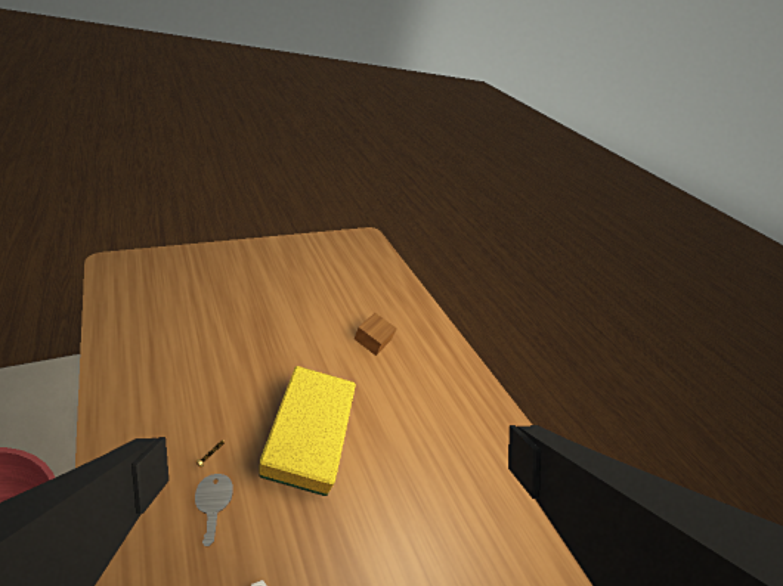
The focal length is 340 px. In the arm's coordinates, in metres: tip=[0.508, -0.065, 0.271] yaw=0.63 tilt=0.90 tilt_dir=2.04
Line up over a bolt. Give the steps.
Bolt: pixel (201, 462)
Where the gripper would land, going straight down: (285, 561)
Gap right in the image: about -0.074 m
Gap up in the image: about 0.063 m
Image right, in the arm's axes = (cos(yaw), sin(yaw)) = (cos(0.63), sin(0.63)) = (0.808, 0.589)
Image up, in the arm's axes = (-sin(yaw), cos(yaw)) = (-0.589, 0.808)
Move = gap right * image right + gap up * image up = -0.074 * (0.808, 0.589) + 0.063 * (-0.589, 0.808) = (-0.097, 0.007) m
Target = tip + move = (0.508, -0.065) + (-0.097, 0.007) = (0.411, -0.058) m
Distance to move = sqrt((-0.097)^2 + 0.007^2) = 0.097 m
Lined up before the move (within 0.02 m)? 0.097 >= 0.02, so no
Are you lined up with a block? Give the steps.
Block: pixel (374, 334)
Where the gripper would land, going straight down: (285, 561)
Gap right in the image: about 0.078 m
Gap up in the image: about 0.203 m
Image right, in the arm's axes = (cos(yaw), sin(yaw)) = (cos(0.63), sin(0.63)) = (0.808, 0.589)
Image up, in the arm's axes = (-sin(yaw), cos(yaw)) = (-0.589, 0.808)
Move = gap right * image right + gap up * image up = 0.078 * (0.808, 0.589) + 0.203 * (-0.589, 0.808) = (-0.057, 0.210) m
Target = tip + move = (0.508, -0.065) + (-0.057, 0.210) = (0.451, 0.145) m
Distance to move = sqrt((-0.057)^2 + 0.210^2) = 0.218 m
Lined up (within 0.02 m)? 0.218 >= 0.02, so no
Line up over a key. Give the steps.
Key: pixel (213, 501)
Where the gripper would land, going straight down: (285, 561)
Gap right in the image: about -0.059 m
Gap up in the image: about 0.037 m
Image right, in the arm's axes = (cos(yaw), sin(yaw)) = (cos(0.63), sin(0.63)) = (0.808, 0.589)
Image up, in the arm's axes = (-sin(yaw), cos(yaw)) = (-0.589, 0.808)
Move = gap right * image right + gap up * image up = -0.059 * (0.808, 0.589) + 0.037 * (-0.589, 0.808) = (-0.069, -0.005) m
Target = tip + move = (0.508, -0.065) + (-0.069, -0.005) = (0.439, -0.070) m
Distance to move = sqrt((-0.069)^2 + (-0.005)^2) = 0.069 m
Lined up before the move (within 0.02 m)? 0.069 >= 0.02, so no
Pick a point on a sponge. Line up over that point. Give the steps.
Sponge: pixel (308, 431)
Where the gripper would land, going straight down: (285, 561)
Gap right in the image: about 0.007 m
Gap up in the image: about 0.081 m
Image right, in the arm's axes = (cos(yaw), sin(yaw)) = (cos(0.63), sin(0.63)) = (0.808, 0.589)
Image up, in the arm's axes = (-sin(yaw), cos(yaw)) = (-0.589, 0.808)
Move = gap right * image right + gap up * image up = 0.007 * (0.808, 0.589) + 0.081 * (-0.589, 0.808) = (-0.042, 0.070) m
Target = tip + move = (0.508, -0.065) + (-0.042, 0.070) = (0.466, 0.005) m
Distance to move = sqrt((-0.042)^2 + 0.070^2) = 0.082 m
Lined up before the move (within 0.02 m)? 0.082 >= 0.02, so no
